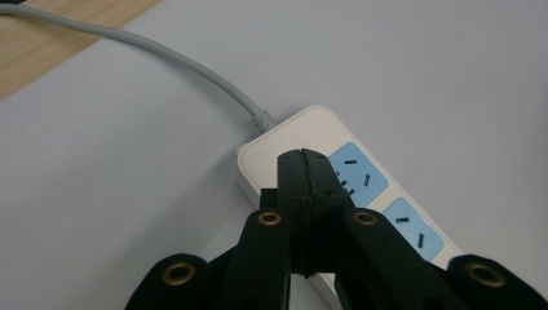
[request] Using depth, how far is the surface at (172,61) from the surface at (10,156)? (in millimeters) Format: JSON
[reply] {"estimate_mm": 116}
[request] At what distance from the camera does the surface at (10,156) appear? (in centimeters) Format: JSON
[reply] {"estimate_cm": 16.5}
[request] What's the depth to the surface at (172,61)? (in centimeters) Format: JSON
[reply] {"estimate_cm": 20.9}
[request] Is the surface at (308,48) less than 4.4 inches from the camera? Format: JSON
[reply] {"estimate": false}
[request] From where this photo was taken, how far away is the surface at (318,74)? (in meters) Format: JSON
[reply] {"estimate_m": 0.226}
